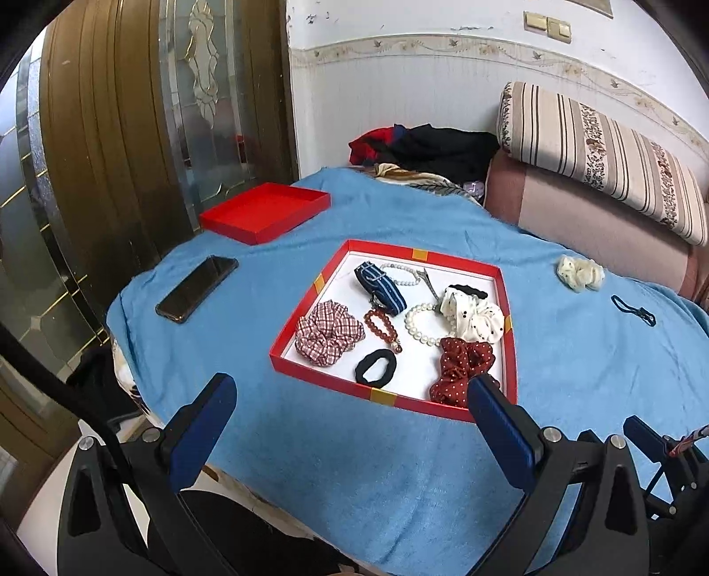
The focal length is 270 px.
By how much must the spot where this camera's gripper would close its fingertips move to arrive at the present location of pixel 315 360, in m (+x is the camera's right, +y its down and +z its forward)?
(-0.036, 0.029, 0.133)

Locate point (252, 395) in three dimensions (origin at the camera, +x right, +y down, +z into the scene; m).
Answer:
(-0.107, 0.106, 0.264)

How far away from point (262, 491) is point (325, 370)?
0.144m

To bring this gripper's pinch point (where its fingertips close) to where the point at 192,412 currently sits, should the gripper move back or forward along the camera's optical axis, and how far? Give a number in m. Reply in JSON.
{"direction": "back", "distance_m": 0.057}

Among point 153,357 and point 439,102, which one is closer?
point 153,357

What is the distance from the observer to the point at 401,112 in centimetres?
83.4

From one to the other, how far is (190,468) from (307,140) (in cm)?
129.8

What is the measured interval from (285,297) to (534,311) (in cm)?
37.7

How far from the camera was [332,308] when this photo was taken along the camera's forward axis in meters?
0.326

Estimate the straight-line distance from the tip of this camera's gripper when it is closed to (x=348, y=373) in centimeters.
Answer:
15.7

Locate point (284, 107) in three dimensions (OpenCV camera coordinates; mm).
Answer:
(-292, -810, 939)

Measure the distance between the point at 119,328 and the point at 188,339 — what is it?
16.7 cm

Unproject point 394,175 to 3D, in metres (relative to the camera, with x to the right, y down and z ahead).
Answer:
(0.121, -0.349, 0.727)

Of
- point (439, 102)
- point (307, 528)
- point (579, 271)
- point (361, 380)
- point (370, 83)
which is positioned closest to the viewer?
point (307, 528)

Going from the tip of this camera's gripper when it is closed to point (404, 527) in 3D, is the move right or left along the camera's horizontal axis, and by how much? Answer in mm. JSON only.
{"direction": "right", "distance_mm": 44}

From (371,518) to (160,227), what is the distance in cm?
93.3

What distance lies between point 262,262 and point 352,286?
0.173m

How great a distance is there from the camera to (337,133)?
3.372 feet

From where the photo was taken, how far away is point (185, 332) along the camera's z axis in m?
0.329

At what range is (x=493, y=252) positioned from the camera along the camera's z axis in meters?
0.479

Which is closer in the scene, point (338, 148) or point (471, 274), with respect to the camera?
point (471, 274)

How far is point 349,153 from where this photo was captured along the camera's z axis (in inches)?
41.68

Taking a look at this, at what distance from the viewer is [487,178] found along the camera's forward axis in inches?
25.72

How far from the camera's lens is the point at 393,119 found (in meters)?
0.867

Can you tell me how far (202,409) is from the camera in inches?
3.01

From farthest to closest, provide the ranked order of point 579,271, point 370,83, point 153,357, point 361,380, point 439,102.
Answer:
point 370,83 > point 439,102 > point 579,271 > point 153,357 > point 361,380
